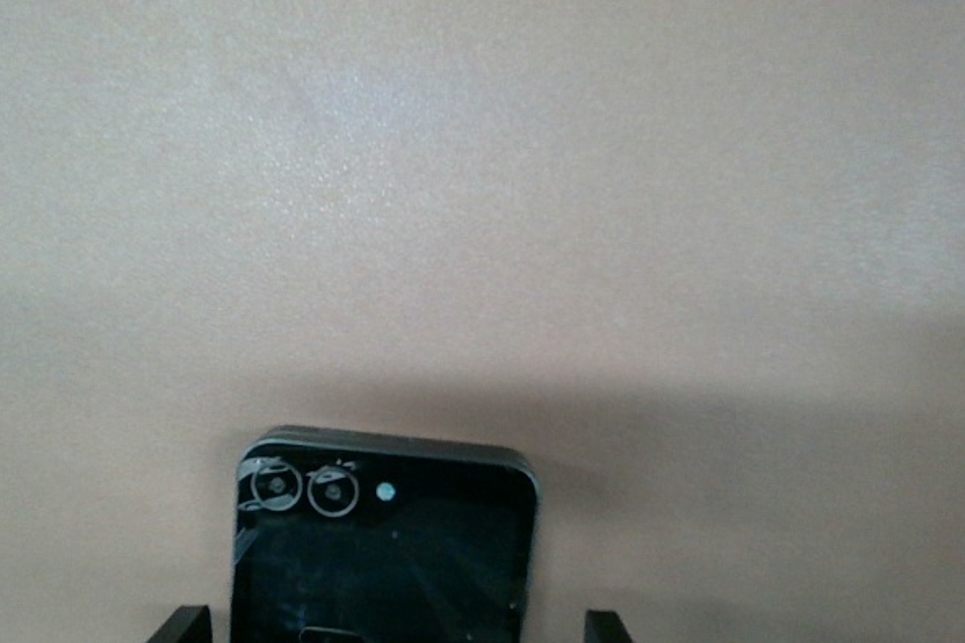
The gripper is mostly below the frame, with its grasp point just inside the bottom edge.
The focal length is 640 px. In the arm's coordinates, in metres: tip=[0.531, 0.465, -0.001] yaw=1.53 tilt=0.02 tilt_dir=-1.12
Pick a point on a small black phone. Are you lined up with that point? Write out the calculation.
Small black phone: pixel (381, 614)
Where the gripper would land: (404, 625)
Gap right in the image ≈ -0.004 m
Gap up in the image ≈ 0.010 m
Image right, in the arm's axes = (cos(yaw), sin(yaw)) = (cos(1.53), sin(1.53)) = (0.041, 0.999)
Image up, in the arm's axes = (-sin(yaw), cos(yaw)) = (-0.999, 0.041)
Move = gap right × image right + gap up × image up = -0.004 × (0.041, 0.999) + 0.010 × (-0.999, 0.041) = (-0.010, -0.004) m
Target = tip + move = (0.531, 0.465) + (-0.010, -0.004) = (0.521, 0.461) m
Length of the move = √((-0.010)² + (-0.004)²) = 0.011 m
Lined up (within 0.02 m)? 0.011 < 0.02, so yes
